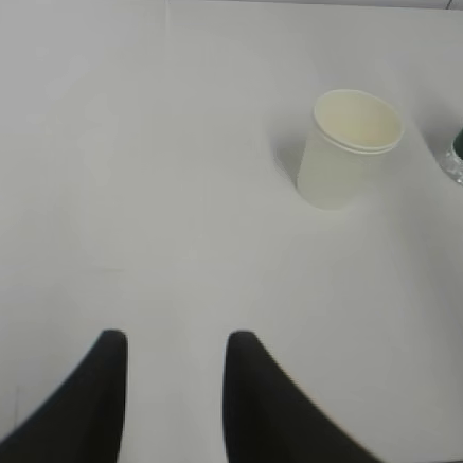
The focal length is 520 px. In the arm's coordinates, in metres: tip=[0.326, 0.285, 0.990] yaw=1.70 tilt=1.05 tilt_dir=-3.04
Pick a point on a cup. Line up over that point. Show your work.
Cup: at (346, 152)
Going straight down, the gripper lands: below the picture
Gap right in the picture ~ 0.145 m
Gap up in the picture ~ 0.253 m
Picture right, in the arm's axes = (cos(yaw), sin(yaw)) = (cos(1.70), sin(1.70)) = (-0.129, 0.992)
Picture up, in the arm's axes = (-sin(yaw), cos(yaw)) = (-0.992, -0.129)
Move = gap right * picture right + gap up * picture up = 0.145 * (-0.129, 0.992) + 0.253 * (-0.992, -0.129) = (-0.270, 0.111) m
New position = tip + move = (0.326, 0.285) + (-0.270, 0.111) = (0.056, 0.396) m
Distance to move = sqrt((-0.270)**2 + 0.111**2) = 0.292 m
Lined up already (within 0.02 m)? 0.292 >= 0.02, so no
